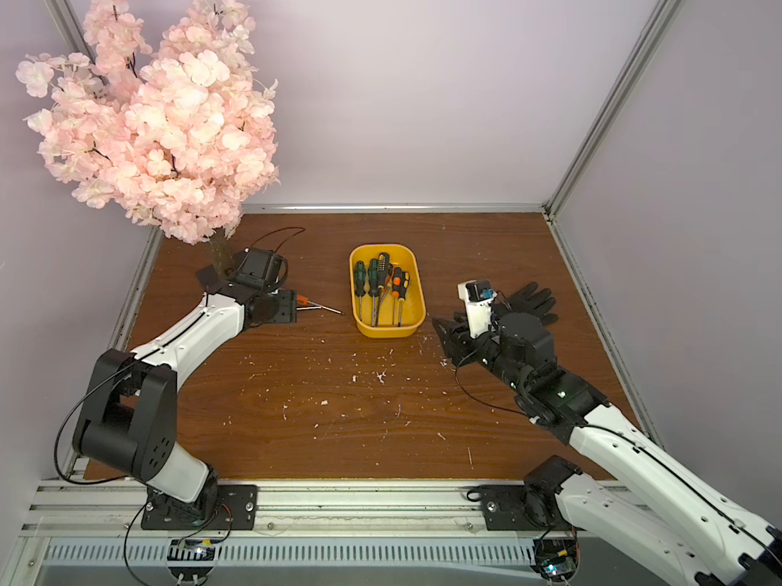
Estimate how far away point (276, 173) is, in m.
0.732
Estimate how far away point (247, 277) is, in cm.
71.9
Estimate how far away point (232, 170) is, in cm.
69.5
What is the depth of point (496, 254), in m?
1.131
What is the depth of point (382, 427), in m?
0.841
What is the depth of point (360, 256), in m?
1.053
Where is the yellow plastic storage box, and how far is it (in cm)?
(408, 318), 99.5 cm
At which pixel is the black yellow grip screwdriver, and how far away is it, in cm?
(405, 276), 104.1 cm
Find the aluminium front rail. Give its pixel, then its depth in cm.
(319, 510), 76.2 cm
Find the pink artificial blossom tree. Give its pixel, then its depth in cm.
(174, 134), 59.1 cm
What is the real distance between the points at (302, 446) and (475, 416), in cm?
36.0
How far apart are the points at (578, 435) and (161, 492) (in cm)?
57.0
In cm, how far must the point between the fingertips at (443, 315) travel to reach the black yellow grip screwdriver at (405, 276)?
26.2
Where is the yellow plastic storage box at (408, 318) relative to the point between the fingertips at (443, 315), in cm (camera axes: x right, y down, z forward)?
-2.8, 4.1, 20.9
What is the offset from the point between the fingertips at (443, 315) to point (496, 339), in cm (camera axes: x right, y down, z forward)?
5.5, 1.8, -11.5
